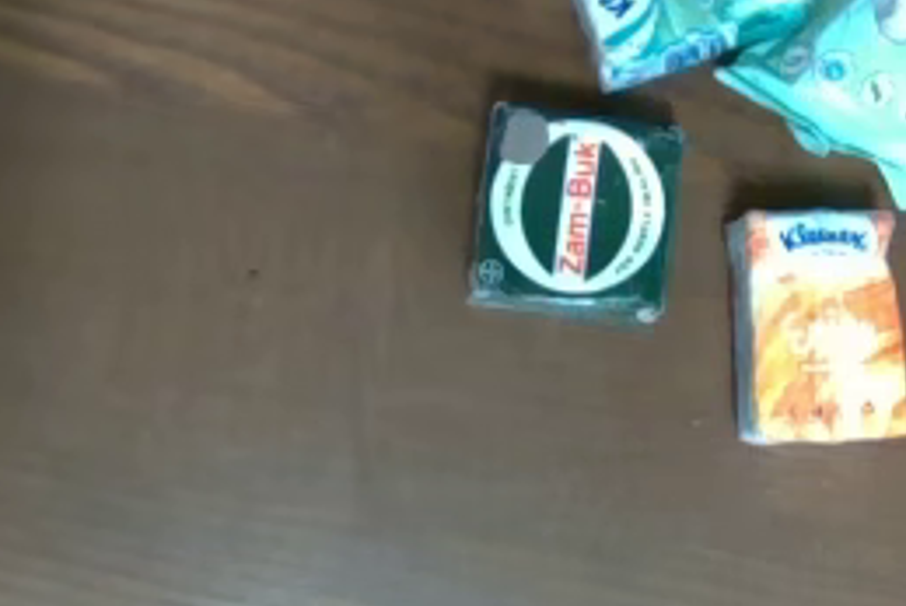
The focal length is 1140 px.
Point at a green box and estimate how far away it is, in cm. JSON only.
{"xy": [585, 169], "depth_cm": 36.2}
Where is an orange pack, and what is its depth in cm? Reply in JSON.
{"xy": [816, 303], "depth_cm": 35.6}
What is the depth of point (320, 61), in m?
0.38
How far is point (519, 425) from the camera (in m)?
0.38
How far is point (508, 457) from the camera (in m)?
0.38
